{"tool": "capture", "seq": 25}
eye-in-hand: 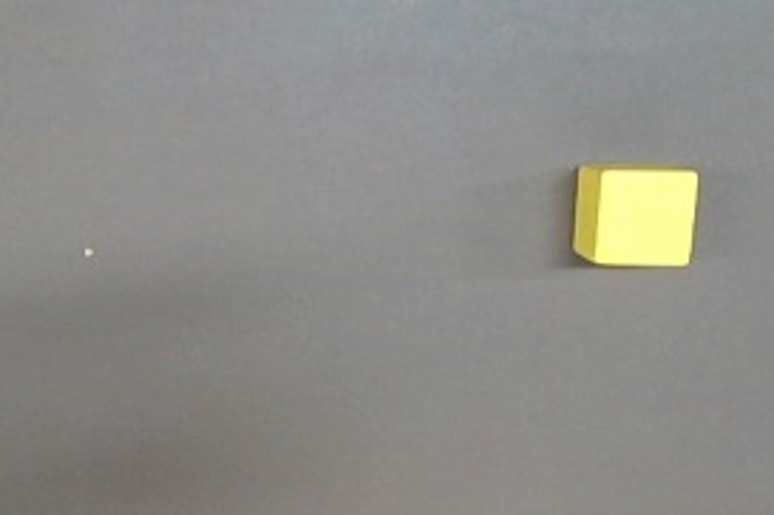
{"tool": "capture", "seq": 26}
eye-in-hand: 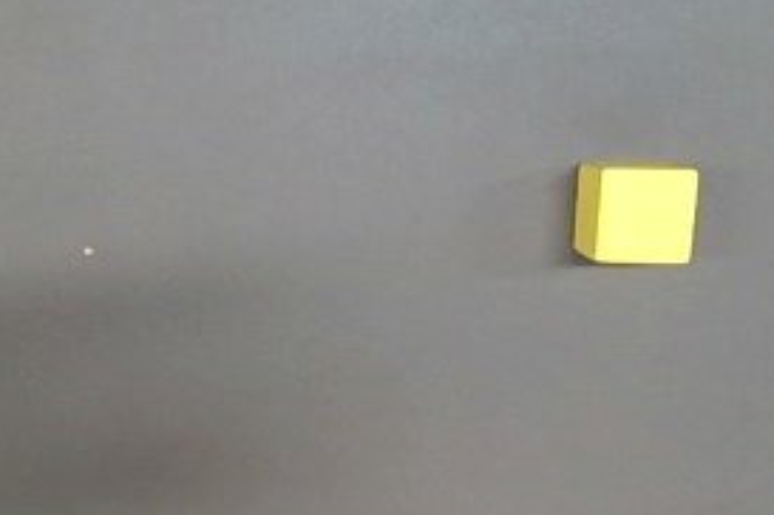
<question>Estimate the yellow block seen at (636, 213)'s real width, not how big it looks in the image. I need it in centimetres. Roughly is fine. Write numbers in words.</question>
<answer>Six centimetres</answer>
